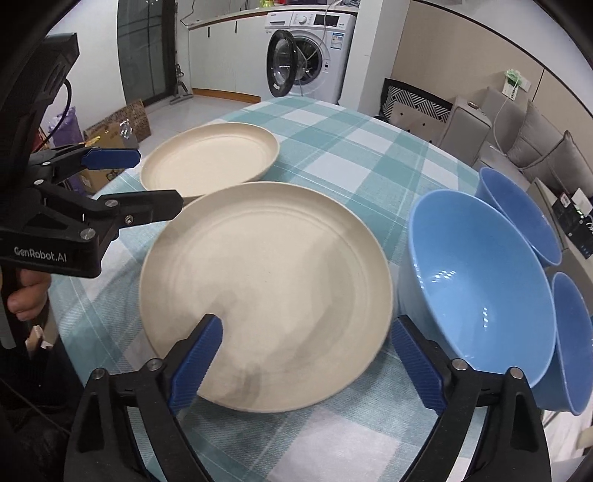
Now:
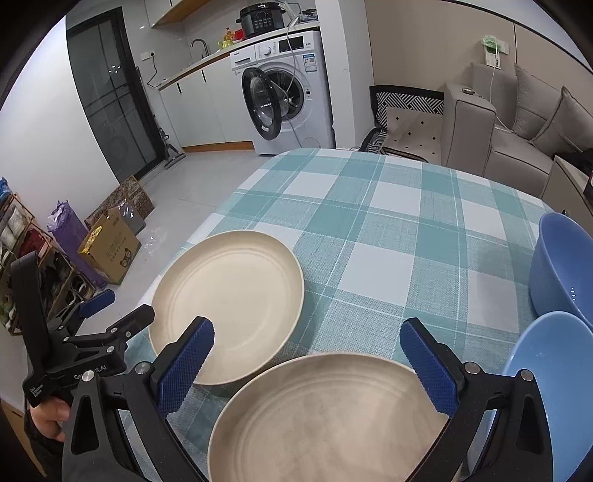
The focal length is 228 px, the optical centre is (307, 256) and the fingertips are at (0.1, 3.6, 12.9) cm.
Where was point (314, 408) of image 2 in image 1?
[257, 232]
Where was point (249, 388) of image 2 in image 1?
[211, 197]
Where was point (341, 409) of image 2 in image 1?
[281, 237]
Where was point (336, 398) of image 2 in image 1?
[279, 227]
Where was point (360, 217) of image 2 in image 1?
[334, 140]
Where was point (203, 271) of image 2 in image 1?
[198, 144]
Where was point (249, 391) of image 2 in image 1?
[210, 201]
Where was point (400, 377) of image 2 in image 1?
[338, 219]
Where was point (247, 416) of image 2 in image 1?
[198, 227]
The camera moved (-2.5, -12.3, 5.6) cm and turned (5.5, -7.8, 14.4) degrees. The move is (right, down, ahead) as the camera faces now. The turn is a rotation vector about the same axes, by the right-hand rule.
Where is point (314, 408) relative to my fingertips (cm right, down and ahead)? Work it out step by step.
Same point in image 1: (257, 232)
Lens distortion: too large to triangulate
Depth by eye ~ 16.1 cm
Right of the camera ~ 0.6 cm
Down from the camera ~ 12.9 cm
Offset = (right, down, depth) - fingertips = (0.6, 12.9, 16.1) - (0.1, 3.6, 12.9) = (0.5, 9.3, 3.2) cm
If I closed now, would that point be between the fingertips? no
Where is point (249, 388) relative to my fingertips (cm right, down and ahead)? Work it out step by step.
Same point in image 1: (211, 197)
Lens distortion: too large to triangulate
Depth by eye ~ 15.7 cm
Right of the camera ~ -4.7 cm
Down from the camera ~ 10.6 cm
Offset = (right, down, depth) - fingertips = (-4.7, 10.6, 15.7) - (0.1, 3.6, 12.9) = (-4.8, 7.0, 2.8) cm
If I closed now, would that point be between the fingertips? no
